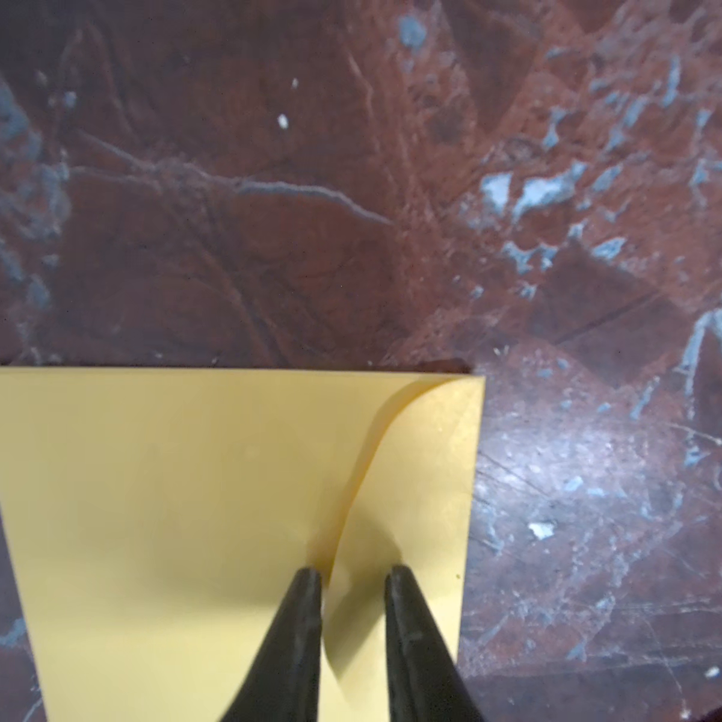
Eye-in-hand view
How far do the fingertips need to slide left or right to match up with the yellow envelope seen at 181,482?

The horizontal offset in the image from the tool tip to the yellow envelope seen at 181,482 is 3.9 cm to the left.

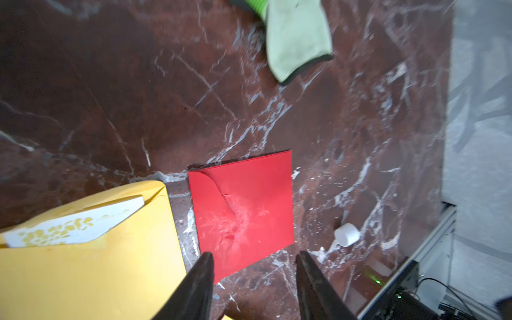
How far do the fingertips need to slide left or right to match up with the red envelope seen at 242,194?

The horizontal offset in the image from the tool tip to the red envelope seen at 242,194 is 1.2 cm to the left.

